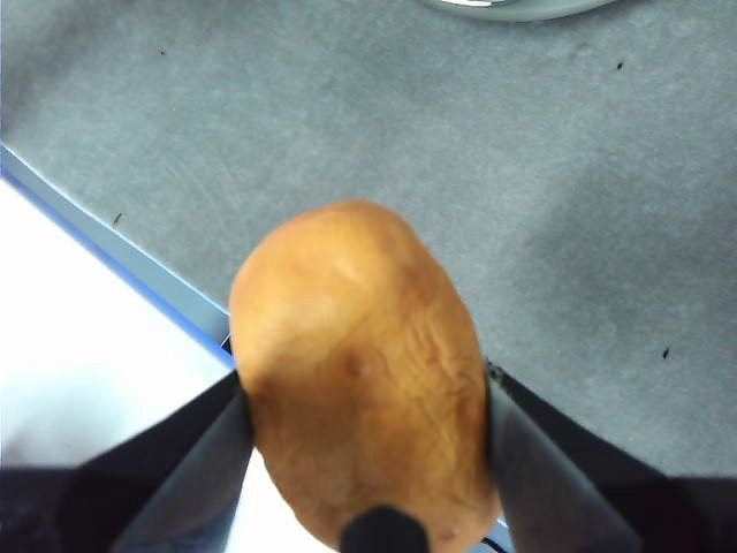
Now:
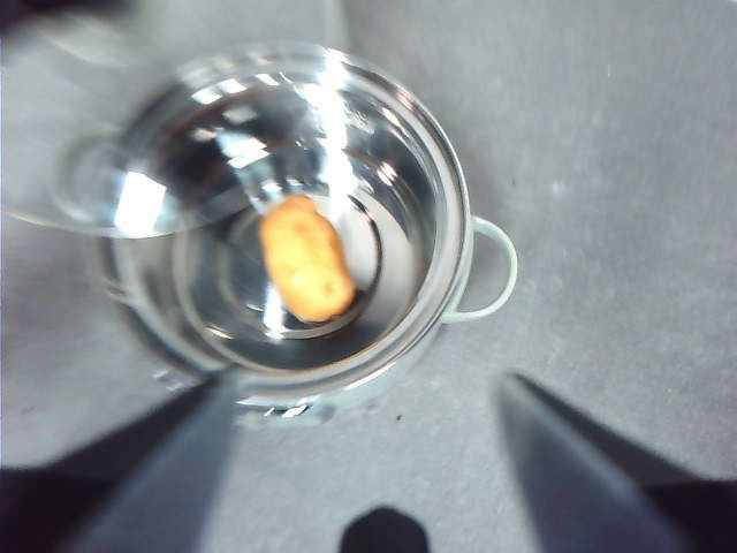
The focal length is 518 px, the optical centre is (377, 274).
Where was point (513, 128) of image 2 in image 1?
out of view
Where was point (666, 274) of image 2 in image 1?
out of view
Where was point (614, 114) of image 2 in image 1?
out of view
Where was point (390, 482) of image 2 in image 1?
[588, 145]
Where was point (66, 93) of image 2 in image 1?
out of view
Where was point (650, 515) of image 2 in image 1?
on the gripper
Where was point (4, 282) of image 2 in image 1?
out of view
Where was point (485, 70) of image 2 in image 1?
out of view
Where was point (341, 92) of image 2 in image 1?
out of view
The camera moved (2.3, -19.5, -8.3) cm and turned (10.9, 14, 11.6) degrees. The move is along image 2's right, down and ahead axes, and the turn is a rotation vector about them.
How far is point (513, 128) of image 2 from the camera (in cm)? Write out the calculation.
Same point in image 1: out of view, so can't triangulate
Estimated depth ≈ 49.4 cm
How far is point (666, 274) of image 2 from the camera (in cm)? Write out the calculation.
Same point in image 1: out of view, so can't triangulate
Estimated depth ≈ 46.0 cm
